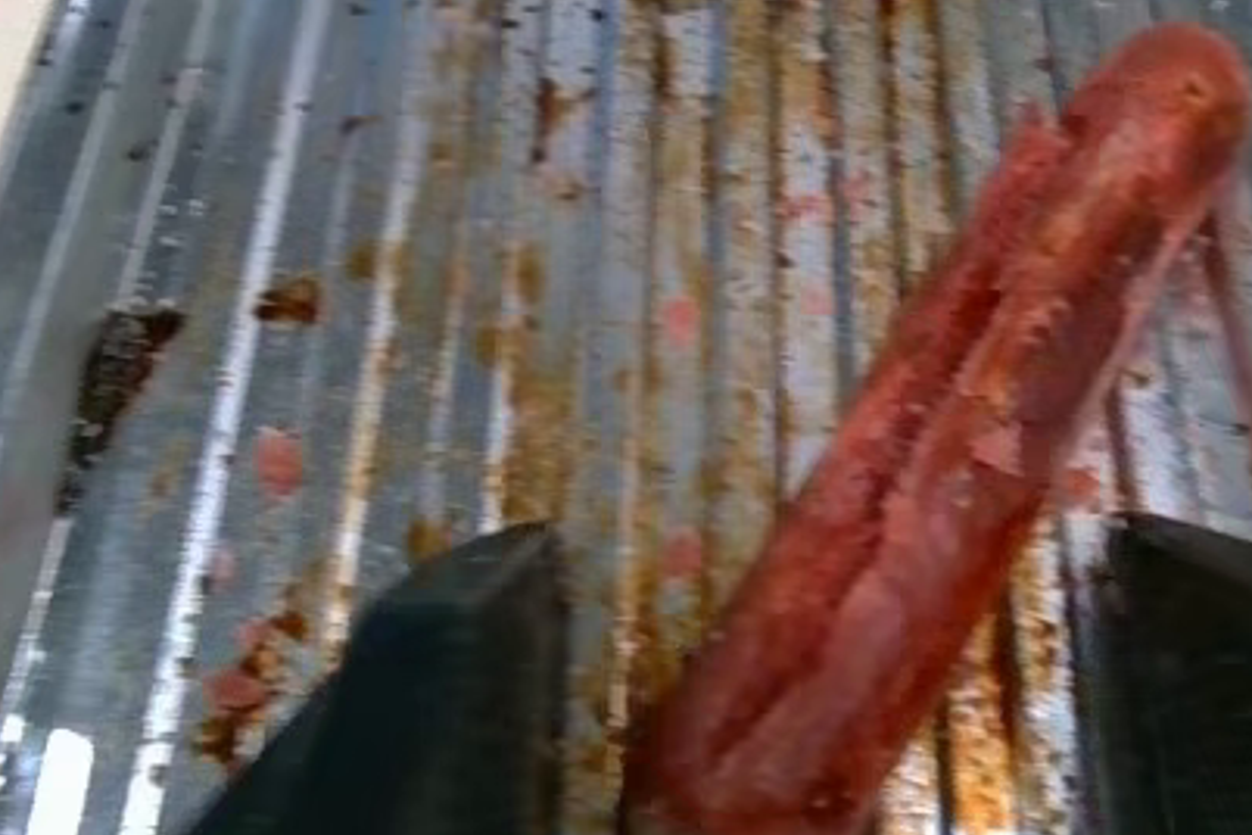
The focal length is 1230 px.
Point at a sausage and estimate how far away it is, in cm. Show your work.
Location: (957, 437)
Edge pixels: (858, 399), (1039, 515)
Size in pixels = √((1039 - 858)² + (515 - 399)²) = 215 px
Real size ≈ 1.7 cm
Depth = focal length · real size / size in pixels = 1230 · 1.7 / 215 = 9.7 cm
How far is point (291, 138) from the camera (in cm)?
12.4
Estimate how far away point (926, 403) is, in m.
0.099
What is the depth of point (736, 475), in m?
0.107
